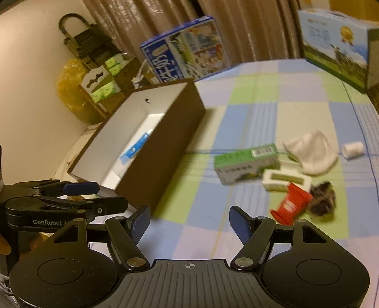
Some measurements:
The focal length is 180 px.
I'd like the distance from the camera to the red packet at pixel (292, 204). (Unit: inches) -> 9.3
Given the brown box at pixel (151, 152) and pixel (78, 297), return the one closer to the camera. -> pixel (78, 297)
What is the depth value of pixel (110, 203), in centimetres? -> 18.2
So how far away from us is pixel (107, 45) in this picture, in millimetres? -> 1618
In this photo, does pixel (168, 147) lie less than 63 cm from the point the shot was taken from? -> yes
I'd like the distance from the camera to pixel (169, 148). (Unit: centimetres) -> 39.2
